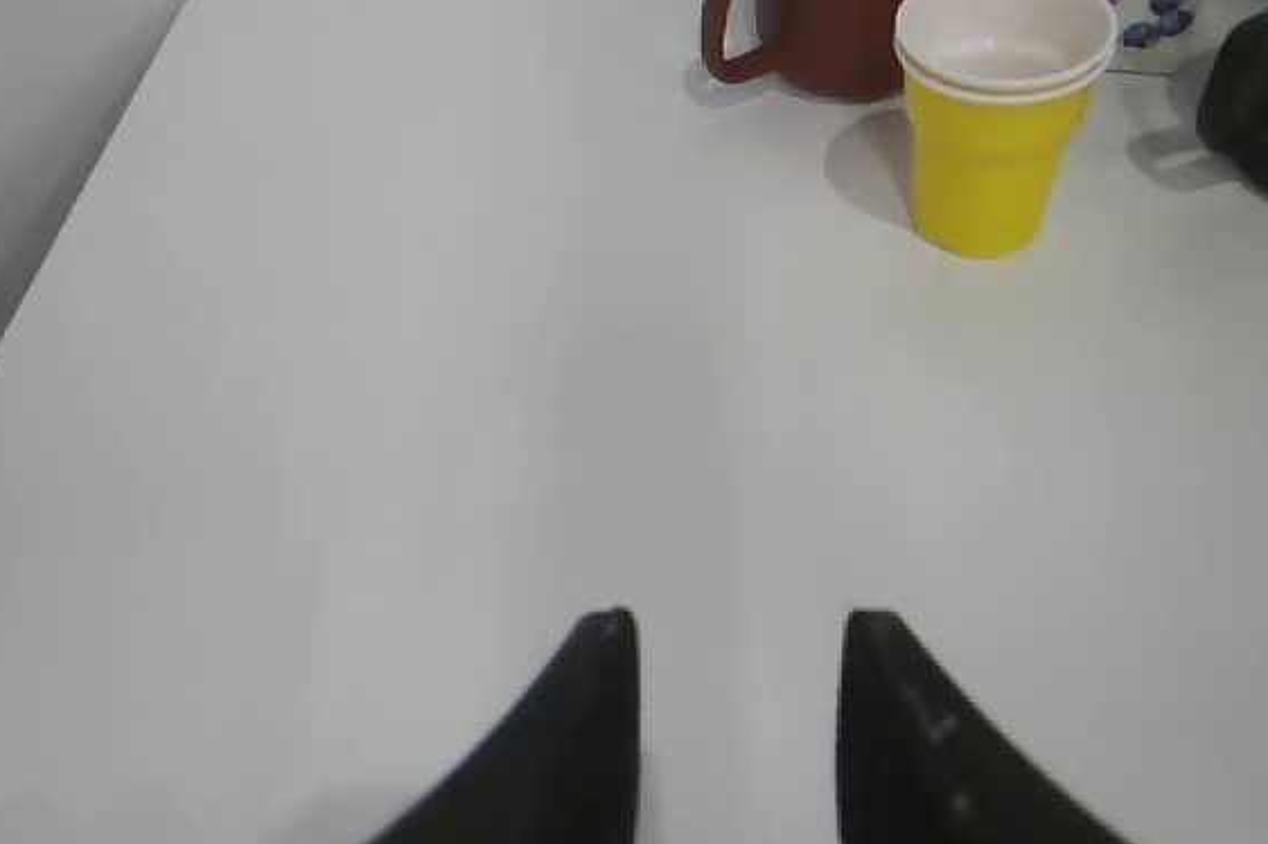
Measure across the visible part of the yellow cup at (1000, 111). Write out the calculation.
Real size ≈ 5.9 cm
Edges: (905, 111), (1086, 111)
Apparent size = 1086 - 905 = 181 px
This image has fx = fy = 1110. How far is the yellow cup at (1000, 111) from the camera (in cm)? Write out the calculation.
Distance from the camera = focal length × real size / apparent size = 1110 × 5.9 / 181 = 36.2 cm
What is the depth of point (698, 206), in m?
0.443
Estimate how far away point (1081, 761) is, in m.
0.285
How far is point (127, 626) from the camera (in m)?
0.330
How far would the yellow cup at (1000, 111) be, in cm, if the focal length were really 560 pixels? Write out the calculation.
Distance from the camera = focal length × real size / apparent size = 560 × 5.9 / 181 = 18.3 cm
